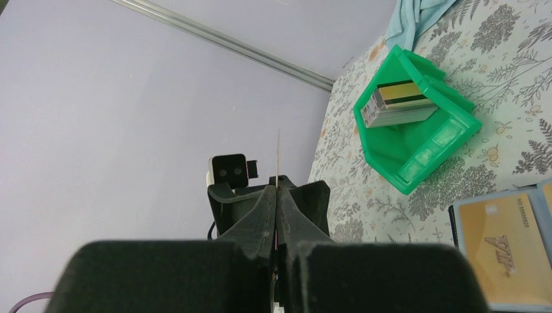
the green bin, width
126 millimetres
Length of the straight line joining the green bin seen at 405,148 and the gold credit card seen at 502,240?
208 millimetres
What distance separates the gold credit card seen at 502,240 from the camera?
231 millimetres
Looking at this photo, what's the depth of the green bin?
421 millimetres
